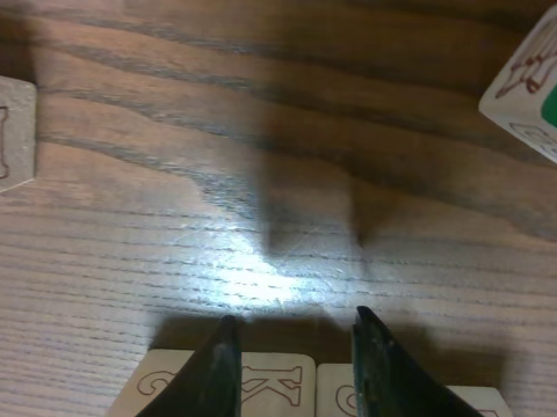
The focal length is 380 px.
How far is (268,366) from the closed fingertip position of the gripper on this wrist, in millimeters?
30

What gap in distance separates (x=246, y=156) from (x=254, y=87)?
2.0 centimetres

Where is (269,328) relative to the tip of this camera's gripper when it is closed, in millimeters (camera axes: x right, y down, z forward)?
(-5, 6, 31)

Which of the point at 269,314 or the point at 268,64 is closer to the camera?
the point at 268,64

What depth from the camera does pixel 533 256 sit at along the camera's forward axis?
0.357ft

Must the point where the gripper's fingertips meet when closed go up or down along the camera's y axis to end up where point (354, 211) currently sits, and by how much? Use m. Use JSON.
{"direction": "up", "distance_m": 0.034}

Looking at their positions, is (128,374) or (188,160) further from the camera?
(128,374)

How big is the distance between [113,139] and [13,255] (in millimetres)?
57

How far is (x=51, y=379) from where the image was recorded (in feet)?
0.467

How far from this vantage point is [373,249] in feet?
0.373

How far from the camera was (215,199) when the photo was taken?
0.378 feet

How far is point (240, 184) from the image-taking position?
113mm

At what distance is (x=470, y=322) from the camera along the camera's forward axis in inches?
4.60

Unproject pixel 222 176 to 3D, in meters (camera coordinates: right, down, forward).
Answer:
(-0.017, -0.010, 0.113)

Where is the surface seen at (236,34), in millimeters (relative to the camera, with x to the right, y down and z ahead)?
(-11, -47, 101)

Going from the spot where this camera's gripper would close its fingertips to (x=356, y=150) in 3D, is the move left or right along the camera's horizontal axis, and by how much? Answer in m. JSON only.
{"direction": "right", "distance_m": 0.020}

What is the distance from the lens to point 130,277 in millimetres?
126

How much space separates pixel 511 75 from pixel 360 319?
6.9 cm

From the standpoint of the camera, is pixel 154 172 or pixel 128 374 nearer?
pixel 154 172

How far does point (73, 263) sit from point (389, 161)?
10.7 cm

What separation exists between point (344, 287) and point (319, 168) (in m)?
0.039

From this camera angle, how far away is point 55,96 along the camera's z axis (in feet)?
0.367

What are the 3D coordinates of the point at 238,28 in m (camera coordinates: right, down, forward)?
(-0.011, -0.049, 0.101)

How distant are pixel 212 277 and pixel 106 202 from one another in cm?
4.1

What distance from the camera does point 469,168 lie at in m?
0.104
